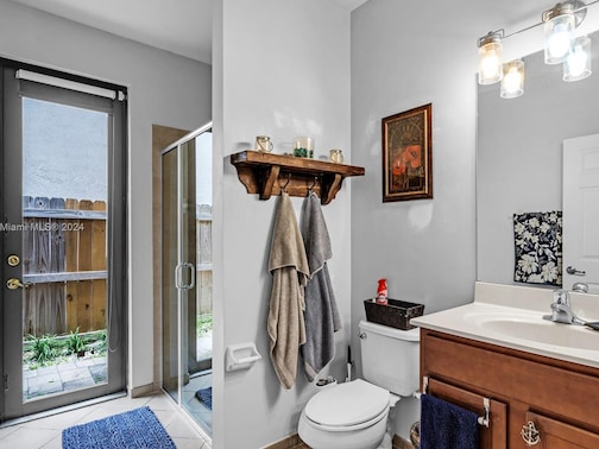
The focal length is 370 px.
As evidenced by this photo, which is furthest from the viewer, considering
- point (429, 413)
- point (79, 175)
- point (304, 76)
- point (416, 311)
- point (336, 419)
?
point (79, 175)

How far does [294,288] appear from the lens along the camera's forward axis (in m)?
2.00

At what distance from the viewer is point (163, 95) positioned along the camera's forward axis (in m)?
2.99

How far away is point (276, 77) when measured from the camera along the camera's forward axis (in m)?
2.10

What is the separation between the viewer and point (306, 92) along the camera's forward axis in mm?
2238

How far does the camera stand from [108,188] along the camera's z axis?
2.80m

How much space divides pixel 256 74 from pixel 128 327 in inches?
80.3

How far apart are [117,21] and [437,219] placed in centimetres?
249

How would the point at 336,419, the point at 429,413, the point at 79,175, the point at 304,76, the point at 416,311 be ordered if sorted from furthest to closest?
1. the point at 79,175
2. the point at 304,76
3. the point at 416,311
4. the point at 336,419
5. the point at 429,413

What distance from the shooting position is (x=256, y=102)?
2.01 metres

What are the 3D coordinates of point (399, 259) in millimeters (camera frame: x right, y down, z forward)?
(568, 198, 2085)

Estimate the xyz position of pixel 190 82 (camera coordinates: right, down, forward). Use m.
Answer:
(-0.90, -1.18, 3.14)

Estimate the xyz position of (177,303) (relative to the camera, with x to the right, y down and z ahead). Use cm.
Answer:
(-86, 56, 268)

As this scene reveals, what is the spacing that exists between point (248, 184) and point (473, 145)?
1.13 meters

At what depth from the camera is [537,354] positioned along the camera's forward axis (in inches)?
41.7

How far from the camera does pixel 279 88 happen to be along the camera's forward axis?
2.12 metres

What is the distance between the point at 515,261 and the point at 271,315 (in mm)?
1190

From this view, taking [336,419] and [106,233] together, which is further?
[106,233]

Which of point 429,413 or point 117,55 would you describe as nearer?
point 429,413

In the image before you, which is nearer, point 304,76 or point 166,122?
point 304,76

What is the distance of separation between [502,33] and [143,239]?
2588 millimetres

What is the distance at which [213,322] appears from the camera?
6.51ft

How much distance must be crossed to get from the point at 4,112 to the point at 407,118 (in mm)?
2482
